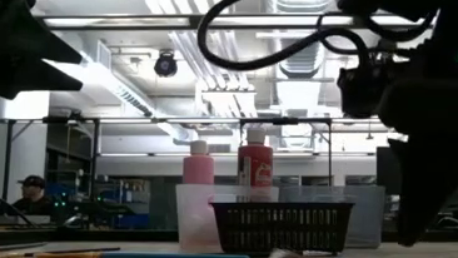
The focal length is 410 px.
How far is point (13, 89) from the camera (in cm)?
48.9
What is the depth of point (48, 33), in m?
0.43
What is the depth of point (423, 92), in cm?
22.1
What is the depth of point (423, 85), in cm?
22.2
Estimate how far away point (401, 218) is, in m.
0.29
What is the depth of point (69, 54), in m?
0.44
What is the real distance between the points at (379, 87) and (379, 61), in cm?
1.7
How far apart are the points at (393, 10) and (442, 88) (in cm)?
9.5
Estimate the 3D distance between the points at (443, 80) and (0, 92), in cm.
51.2
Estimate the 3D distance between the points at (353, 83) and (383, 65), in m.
0.02
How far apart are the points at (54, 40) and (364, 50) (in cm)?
33.8
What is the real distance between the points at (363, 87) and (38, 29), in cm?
35.3
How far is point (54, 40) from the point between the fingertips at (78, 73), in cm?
4.9
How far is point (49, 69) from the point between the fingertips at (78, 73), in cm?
5.2
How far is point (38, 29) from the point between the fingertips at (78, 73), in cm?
6.2
